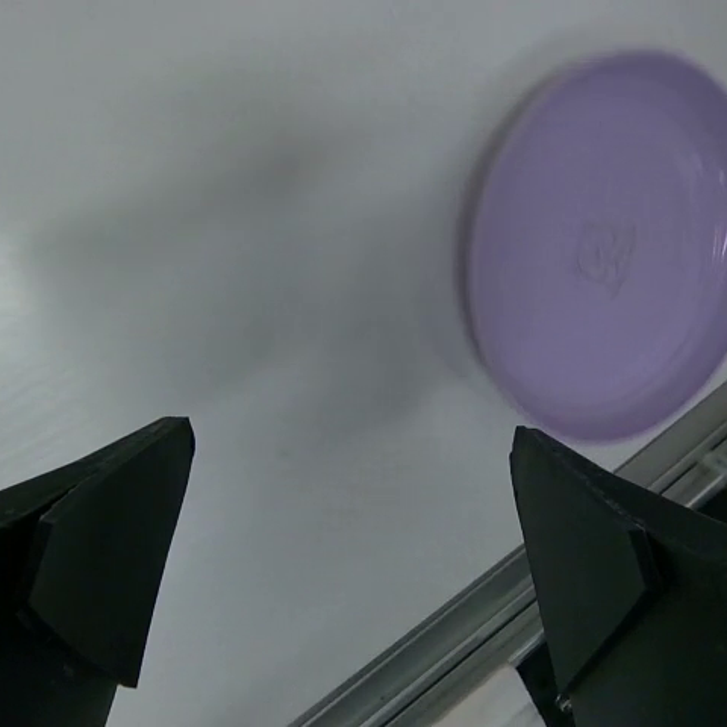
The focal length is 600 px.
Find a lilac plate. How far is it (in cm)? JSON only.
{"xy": [618, 234], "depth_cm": 32.4}
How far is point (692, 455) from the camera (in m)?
0.40
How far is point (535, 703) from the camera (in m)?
0.38
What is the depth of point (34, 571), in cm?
8.2
